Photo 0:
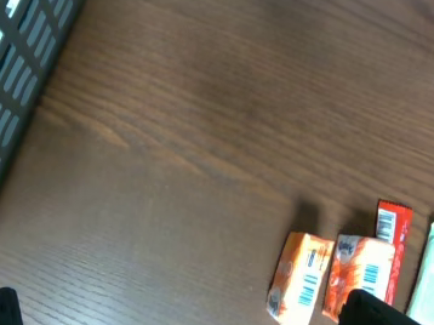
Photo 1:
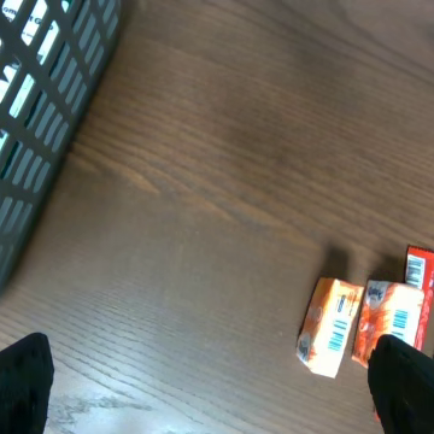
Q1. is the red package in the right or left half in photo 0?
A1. Right

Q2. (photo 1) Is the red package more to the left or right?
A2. Right

